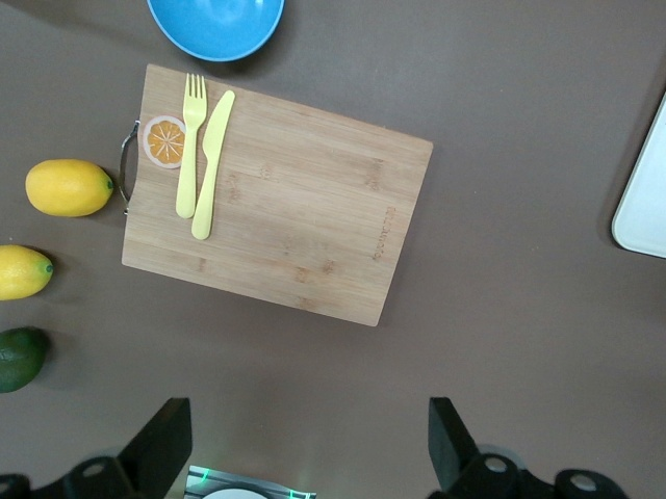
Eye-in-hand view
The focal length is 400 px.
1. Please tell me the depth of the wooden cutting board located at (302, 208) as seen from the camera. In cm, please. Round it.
48 cm
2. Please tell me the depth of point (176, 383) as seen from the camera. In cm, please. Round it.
55 cm
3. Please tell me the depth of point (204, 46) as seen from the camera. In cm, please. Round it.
41 cm
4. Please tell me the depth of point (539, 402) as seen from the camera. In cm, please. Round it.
56 cm
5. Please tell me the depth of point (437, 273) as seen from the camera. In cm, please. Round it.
51 cm
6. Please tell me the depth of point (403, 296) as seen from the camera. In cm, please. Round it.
52 cm
